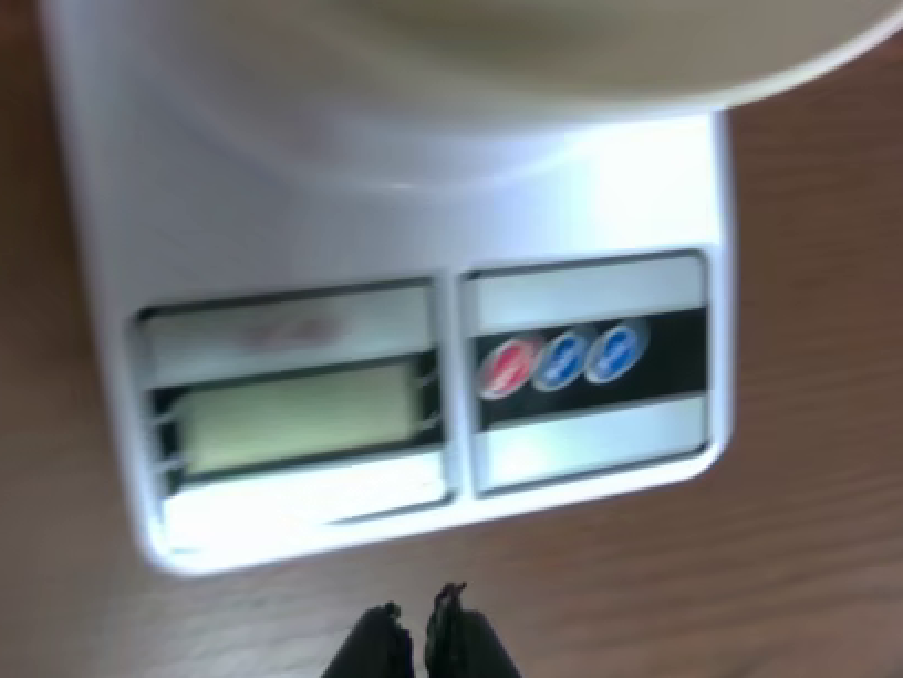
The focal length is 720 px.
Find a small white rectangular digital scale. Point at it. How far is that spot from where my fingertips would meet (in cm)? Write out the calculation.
Where the fingertips would meet: pixel (421, 654), depth ~ 9.5 cm
Small white rectangular digital scale: pixel (406, 362), depth ~ 16.9 cm
Forward = object depth - fingertip depth = 16.9 - 9.5 = 7.4 cm
Right of the fingertips ~ -0.4 cm
Down from the fingertips ~ -4.2 cm
Total distance = sqrt(forward**2 + right**2 + down**2) = sqrt(7.4**2 + (-0.4)**2 + (-4.2)**2) = 8.5 cm
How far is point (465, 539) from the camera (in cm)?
19.5
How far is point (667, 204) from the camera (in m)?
0.180
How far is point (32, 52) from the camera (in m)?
0.161
